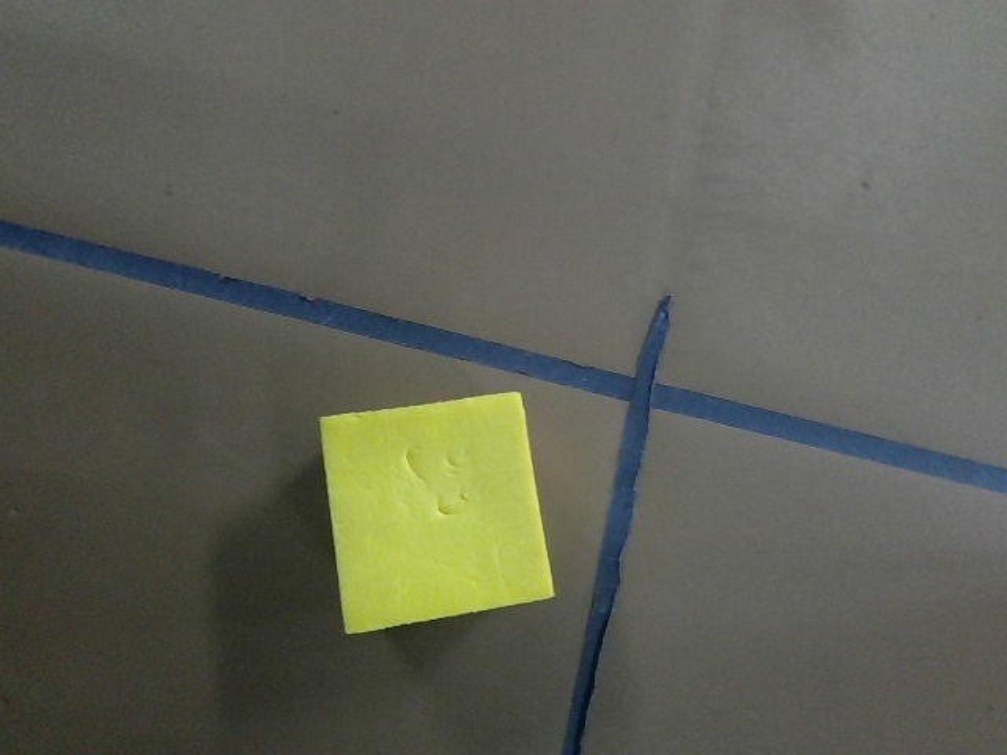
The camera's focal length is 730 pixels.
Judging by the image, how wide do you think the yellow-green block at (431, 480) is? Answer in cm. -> 5.8 cm.
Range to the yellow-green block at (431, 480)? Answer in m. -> 0.211 m.
